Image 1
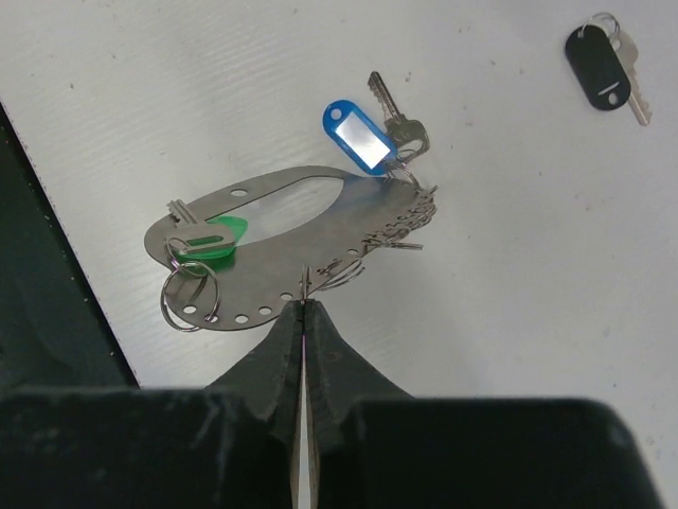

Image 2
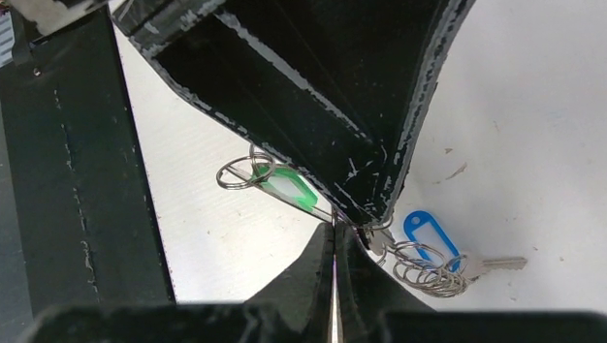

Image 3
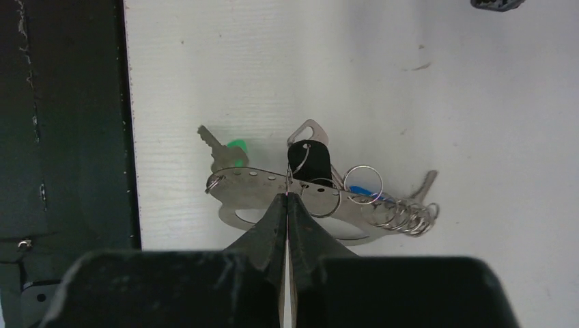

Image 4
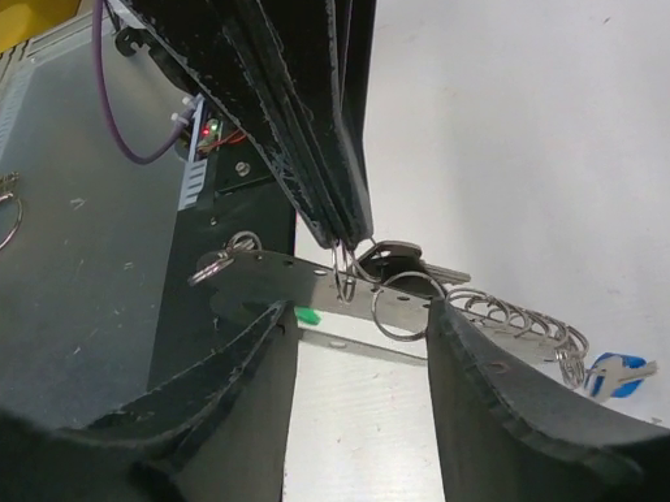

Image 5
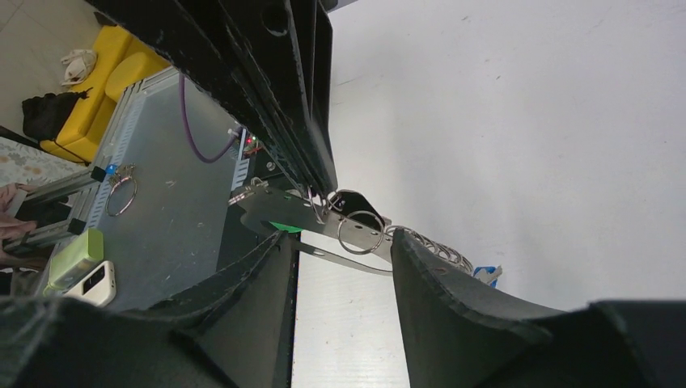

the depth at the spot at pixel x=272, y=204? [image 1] ~25.7 cm
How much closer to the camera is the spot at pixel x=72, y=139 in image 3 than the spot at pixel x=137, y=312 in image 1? 3.8 cm
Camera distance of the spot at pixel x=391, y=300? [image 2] ~7.9 cm
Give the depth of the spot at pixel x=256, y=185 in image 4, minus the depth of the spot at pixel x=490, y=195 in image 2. 24.4 cm
